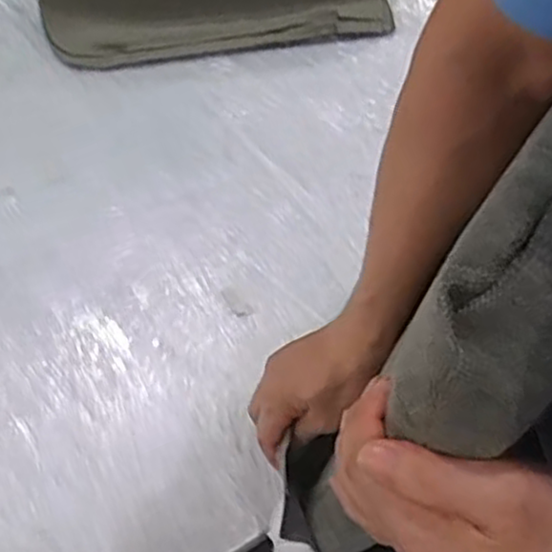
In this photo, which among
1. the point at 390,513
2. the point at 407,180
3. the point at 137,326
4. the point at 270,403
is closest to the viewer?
the point at 390,513

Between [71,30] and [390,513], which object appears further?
[71,30]

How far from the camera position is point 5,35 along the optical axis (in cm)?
104.4

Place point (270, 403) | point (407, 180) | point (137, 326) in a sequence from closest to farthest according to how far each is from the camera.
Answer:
point (407, 180) < point (270, 403) < point (137, 326)

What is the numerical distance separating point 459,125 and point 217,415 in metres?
0.406

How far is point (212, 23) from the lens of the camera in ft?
3.353

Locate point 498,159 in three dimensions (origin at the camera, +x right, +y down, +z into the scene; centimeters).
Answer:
(13.6, -7.1, 45.9)

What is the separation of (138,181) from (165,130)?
0.283 feet

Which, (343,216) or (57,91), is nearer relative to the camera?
(343,216)

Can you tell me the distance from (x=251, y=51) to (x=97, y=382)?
1.671 feet

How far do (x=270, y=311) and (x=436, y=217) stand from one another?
0.347m

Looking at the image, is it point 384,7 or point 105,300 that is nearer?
point 105,300

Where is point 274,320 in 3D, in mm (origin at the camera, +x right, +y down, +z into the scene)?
(-2, 47, 792)

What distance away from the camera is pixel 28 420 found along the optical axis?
73.6 cm

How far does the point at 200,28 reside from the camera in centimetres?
101.9

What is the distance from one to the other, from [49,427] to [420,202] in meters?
0.450

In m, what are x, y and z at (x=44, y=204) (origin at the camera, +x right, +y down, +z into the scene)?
(-0.276, -0.085, 0.887)

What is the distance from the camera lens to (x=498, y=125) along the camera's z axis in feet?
1.471

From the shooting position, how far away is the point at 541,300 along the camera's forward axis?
315 mm

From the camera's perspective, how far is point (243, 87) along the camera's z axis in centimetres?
97.7

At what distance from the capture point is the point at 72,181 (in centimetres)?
90.4

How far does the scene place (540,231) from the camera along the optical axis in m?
0.331

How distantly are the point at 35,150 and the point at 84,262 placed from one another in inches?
7.57
